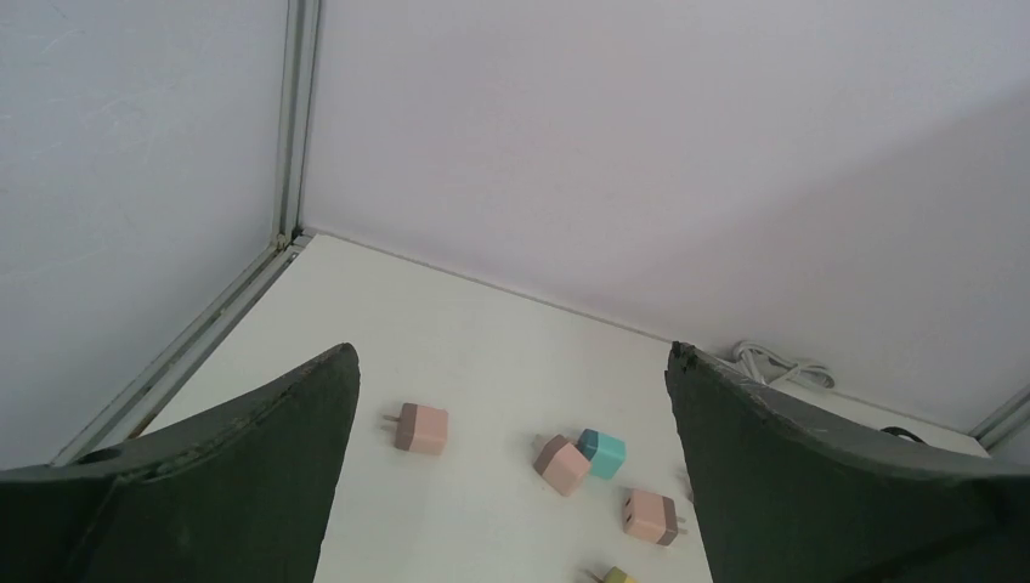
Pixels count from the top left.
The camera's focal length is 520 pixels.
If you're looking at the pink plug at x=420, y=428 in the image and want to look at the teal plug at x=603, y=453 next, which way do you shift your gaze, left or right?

Right.

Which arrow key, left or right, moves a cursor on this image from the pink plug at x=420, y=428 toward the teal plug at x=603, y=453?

Right.

